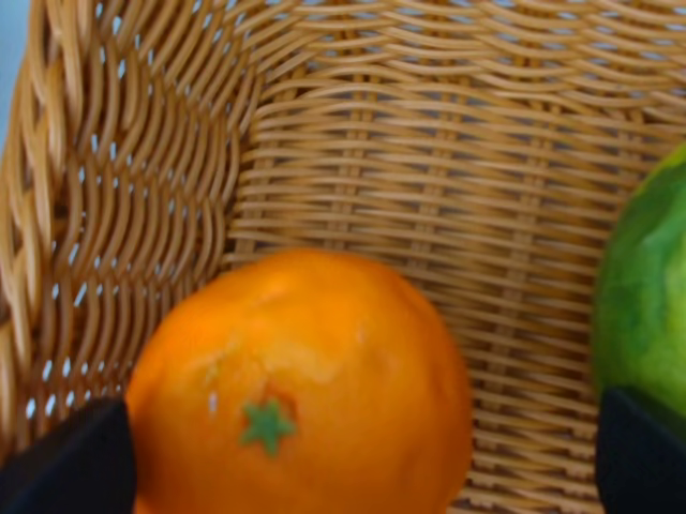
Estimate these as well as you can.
The distance from the camera to the spot at (34, 492) is 8.7 centimetres.
Of the spot at (568, 311) and the lime at pixel (643, 312), the more remote from the camera is the spot at (568, 311).
The distance between the lens and the spot at (12, 145) is 13.8 centimetres.
In this image, the depth of the spot at (637, 403) is roughly 10.7 centimetres.
Between the spot at (234, 179) and the lime at pixel (643, 312), the distance is 12.0 centimetres.
Of the spot at (234, 179) and the spot at (88, 93), the one in front from the camera's view is the spot at (88, 93).
